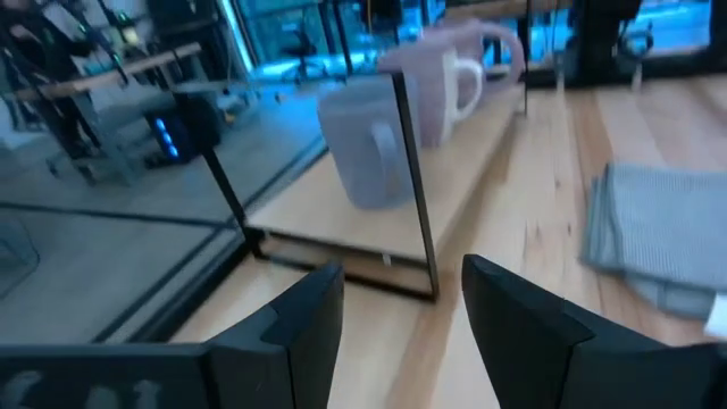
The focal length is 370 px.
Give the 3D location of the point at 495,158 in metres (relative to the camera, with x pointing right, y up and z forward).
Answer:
(0.164, 0.063, 0.467)

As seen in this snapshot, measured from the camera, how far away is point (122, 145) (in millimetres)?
2899

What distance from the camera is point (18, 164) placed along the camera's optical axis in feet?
11.476

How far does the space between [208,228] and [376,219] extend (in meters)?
2.025

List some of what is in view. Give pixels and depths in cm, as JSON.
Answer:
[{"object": "blue mug", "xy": [364, 143], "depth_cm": 29.0}]

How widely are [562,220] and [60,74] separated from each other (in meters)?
3.465

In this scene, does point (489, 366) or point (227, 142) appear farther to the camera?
point (227, 142)

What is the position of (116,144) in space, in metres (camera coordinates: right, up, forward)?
(-1.928, 0.486, 2.806)

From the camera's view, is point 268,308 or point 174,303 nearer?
point 268,308

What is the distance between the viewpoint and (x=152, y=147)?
306.7 centimetres

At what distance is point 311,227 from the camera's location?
0.332 meters

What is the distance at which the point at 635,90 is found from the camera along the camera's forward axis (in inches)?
22.21

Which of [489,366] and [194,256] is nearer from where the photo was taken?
[489,366]

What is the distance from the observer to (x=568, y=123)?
0.511 meters

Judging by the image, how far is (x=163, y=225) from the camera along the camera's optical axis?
225.9cm

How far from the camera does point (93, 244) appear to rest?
2.226 meters

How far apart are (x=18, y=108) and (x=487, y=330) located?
14.293ft

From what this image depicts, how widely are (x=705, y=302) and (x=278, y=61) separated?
5.071 m
